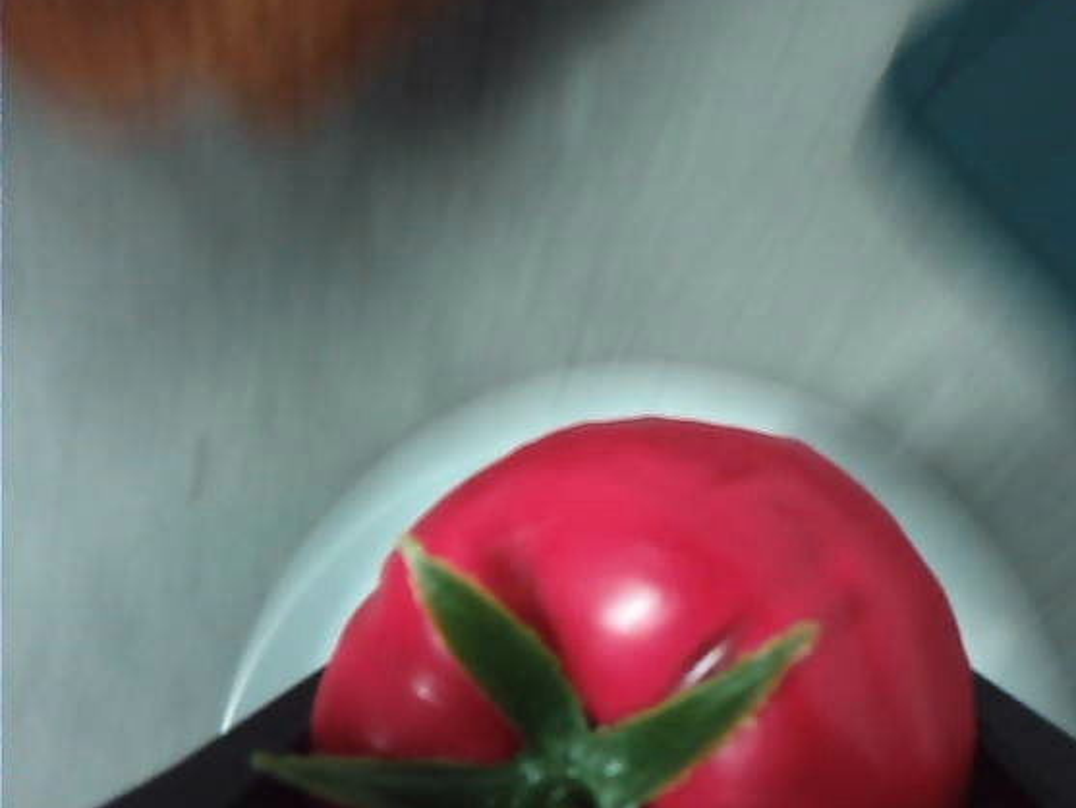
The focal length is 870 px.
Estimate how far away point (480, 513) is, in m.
0.092
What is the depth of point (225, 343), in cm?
23.2
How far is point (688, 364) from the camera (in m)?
0.216
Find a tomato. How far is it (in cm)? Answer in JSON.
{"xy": [659, 549], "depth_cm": 8.1}
